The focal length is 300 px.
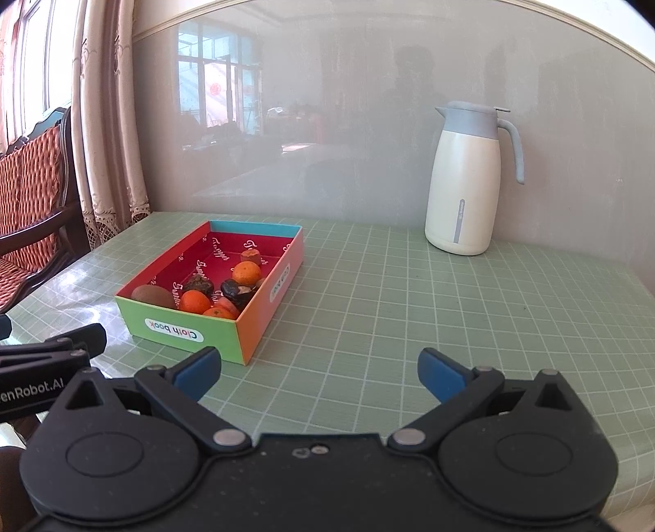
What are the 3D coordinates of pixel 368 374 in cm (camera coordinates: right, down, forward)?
(4.3, 8.8, 27.1)

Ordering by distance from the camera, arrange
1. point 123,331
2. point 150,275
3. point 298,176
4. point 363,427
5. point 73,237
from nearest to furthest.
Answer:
point 363,427
point 123,331
point 150,275
point 298,176
point 73,237

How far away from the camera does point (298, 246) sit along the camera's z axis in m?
0.42

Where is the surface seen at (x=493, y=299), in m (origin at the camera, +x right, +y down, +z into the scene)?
(0.234, 0.027, 0.368)

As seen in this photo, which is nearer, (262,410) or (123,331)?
(262,410)

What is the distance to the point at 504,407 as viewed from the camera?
7.5 cm

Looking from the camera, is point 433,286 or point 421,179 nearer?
point 433,286

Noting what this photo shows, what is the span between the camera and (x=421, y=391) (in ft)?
0.82

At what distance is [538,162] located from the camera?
455 mm

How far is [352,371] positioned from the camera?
275 mm

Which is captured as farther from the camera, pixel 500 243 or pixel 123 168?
pixel 123 168

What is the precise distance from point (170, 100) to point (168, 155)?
0.486ft

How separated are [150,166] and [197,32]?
38.0cm

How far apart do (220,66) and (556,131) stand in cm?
71.9

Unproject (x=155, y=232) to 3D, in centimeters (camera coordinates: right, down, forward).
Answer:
(-35.1, -9.9, 57.4)

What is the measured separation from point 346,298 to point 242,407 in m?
0.19

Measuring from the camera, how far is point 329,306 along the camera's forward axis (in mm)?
364

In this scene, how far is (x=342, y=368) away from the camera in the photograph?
0.28 meters

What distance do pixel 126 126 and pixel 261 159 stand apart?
0.38 meters

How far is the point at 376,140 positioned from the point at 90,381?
1.915 ft

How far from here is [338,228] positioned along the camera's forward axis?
1.865 ft

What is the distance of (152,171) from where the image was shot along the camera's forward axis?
70.1cm

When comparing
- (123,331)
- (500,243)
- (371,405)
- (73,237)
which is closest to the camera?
(371,405)
